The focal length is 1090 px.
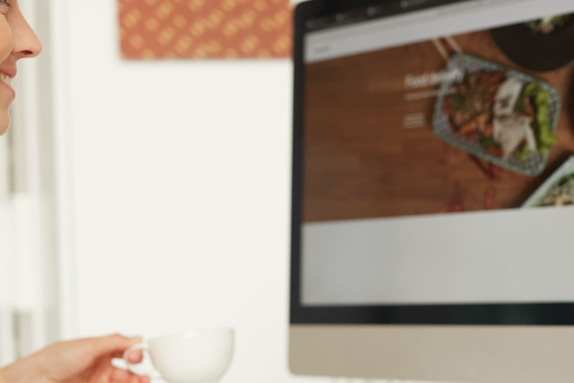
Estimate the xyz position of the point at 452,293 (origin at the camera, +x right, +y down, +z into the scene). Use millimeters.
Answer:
(180, 111, 1179)

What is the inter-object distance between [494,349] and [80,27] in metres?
1.05

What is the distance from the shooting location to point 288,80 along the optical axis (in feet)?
6.51

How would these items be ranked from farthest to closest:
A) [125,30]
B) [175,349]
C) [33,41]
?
[125,30]
[175,349]
[33,41]

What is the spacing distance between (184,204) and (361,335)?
2.37 feet

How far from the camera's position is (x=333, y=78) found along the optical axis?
1.33 metres

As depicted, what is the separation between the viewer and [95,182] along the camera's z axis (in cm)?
188

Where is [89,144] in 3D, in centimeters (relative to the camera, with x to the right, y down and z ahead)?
(-34, -8, 189)

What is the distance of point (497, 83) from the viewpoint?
3.81 ft

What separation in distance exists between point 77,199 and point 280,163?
37 cm

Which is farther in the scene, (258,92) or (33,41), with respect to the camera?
(258,92)

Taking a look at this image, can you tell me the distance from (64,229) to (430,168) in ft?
2.82

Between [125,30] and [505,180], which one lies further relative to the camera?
[125,30]

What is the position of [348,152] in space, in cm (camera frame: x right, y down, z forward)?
(7, -5, 131)

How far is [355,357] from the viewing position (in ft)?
4.17

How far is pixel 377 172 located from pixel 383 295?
145 millimetres

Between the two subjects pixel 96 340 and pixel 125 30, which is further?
pixel 125 30

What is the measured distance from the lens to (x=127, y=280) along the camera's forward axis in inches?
74.3

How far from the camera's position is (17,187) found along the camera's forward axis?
7.30ft

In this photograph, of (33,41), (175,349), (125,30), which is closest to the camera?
(33,41)

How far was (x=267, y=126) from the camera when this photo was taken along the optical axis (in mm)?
1970

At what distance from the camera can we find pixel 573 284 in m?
1.07

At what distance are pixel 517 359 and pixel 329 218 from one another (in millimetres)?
323
